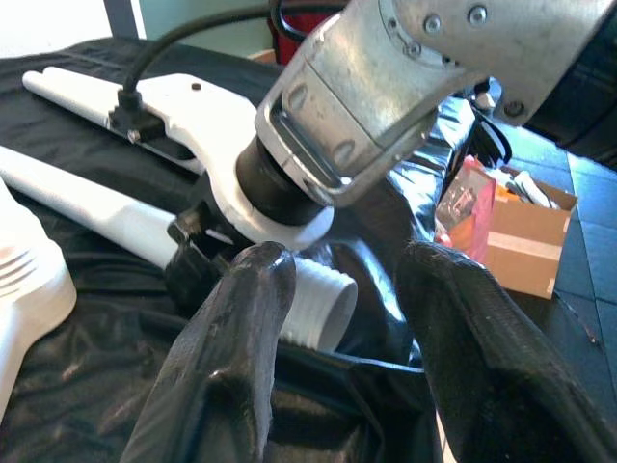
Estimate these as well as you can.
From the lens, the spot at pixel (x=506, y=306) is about 0.07 metres away.
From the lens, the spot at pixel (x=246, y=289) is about 0.07 metres away.
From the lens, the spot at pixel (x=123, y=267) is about 0.24 metres away.
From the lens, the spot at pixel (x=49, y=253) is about 0.21 metres away.
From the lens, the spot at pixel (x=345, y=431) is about 0.18 metres away.
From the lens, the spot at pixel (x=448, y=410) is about 0.07 metres away.
